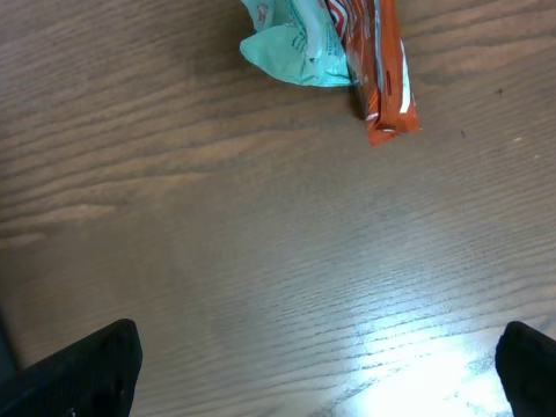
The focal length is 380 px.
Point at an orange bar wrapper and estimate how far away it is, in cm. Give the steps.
Location: (365, 19)
Opposite edges: (351, 73), (404, 56)
Size in the image = sqrt((404 - 351)^2 + (73 - 56)^2) = 56 px
True size ≈ 3.4 cm
Distance = focal length * true size / size in the image = 380 * 3.4 / 56 = 23.1 cm
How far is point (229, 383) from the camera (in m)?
0.28
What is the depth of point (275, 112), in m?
0.27
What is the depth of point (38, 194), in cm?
28.0
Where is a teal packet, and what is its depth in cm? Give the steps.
Location: (293, 48)
Opposite edges: (241, 43), (341, 43)
Size in the image = 341 - 241 = 100 px
True size ≈ 6.4 cm
Distance = focal length * true size / size in the image = 380 * 6.4 / 100 = 24.3 cm
